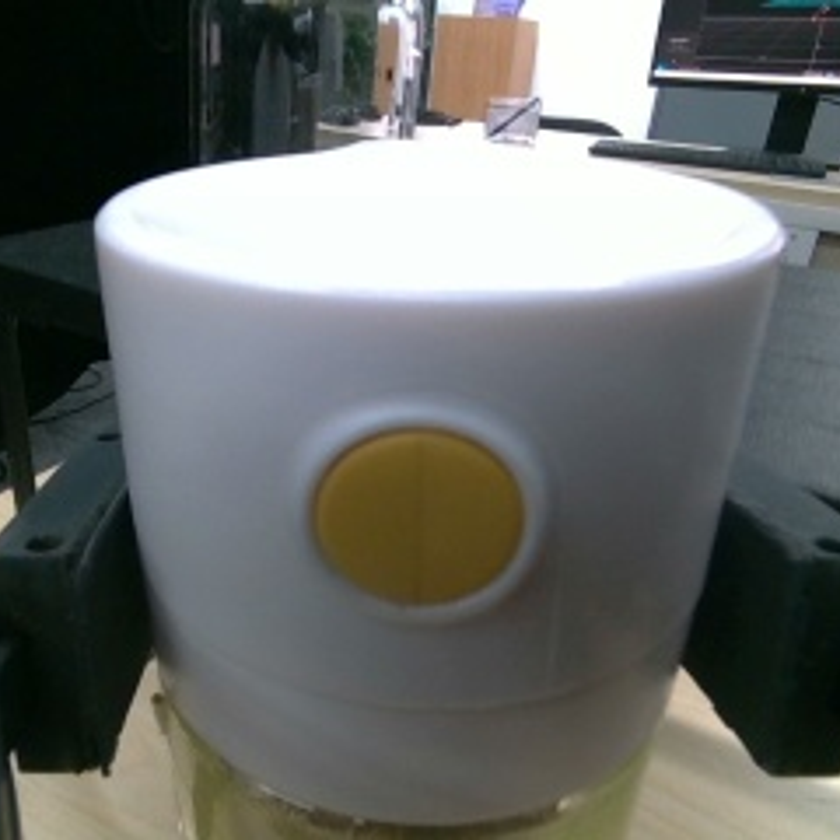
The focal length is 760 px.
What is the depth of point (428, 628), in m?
0.06
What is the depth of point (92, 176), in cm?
147.8
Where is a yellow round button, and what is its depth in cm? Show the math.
Location: (421, 512)
Edges: (316, 516), (523, 516)
Span in pixels = 523 − 316 = 207 px
True span ≈ 1.5 cm
Depth = focal length × true span / span in pixels = 760 × 1.5 / 207 = 5.5 cm
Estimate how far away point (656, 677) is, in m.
0.07
